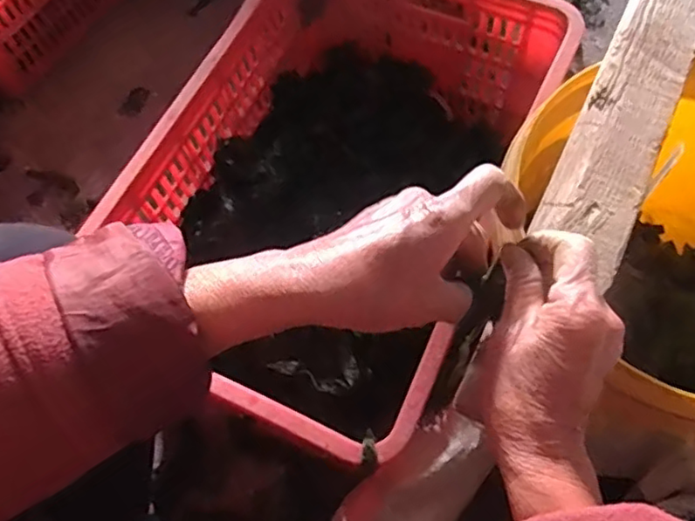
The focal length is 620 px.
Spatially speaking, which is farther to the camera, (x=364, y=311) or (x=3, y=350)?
(x=364, y=311)

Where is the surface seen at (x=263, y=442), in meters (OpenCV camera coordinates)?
(-0.102, 0.222, 0.762)

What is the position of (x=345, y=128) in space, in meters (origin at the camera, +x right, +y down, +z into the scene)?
(-0.002, -0.171, 0.796)

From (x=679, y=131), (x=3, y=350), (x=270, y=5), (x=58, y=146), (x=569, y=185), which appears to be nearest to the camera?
(x=3, y=350)

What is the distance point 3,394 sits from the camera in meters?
0.275

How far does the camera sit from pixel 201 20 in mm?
1132

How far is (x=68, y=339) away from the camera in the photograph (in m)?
0.283

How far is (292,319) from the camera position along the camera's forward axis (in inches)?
12.36

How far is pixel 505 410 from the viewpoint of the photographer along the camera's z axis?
1.030 ft

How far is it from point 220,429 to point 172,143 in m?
0.345

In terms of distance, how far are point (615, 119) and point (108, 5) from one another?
0.935 meters

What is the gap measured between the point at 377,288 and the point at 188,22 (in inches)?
38.40

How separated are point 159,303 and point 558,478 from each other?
0.680 feet

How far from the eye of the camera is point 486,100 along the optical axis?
0.852m

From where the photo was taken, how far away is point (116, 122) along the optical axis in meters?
1.057

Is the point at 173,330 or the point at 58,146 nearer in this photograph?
the point at 173,330

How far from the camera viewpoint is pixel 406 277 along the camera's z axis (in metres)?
0.318

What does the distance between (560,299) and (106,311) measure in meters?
0.220

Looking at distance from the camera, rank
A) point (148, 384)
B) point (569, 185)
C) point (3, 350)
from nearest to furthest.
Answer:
point (3, 350) → point (148, 384) → point (569, 185)

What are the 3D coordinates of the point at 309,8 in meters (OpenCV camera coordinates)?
(-0.050, -0.336, 0.813)

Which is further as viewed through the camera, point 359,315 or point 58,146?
point 58,146

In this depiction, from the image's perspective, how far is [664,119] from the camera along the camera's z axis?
1.466 feet

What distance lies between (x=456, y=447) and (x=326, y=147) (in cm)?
42.8
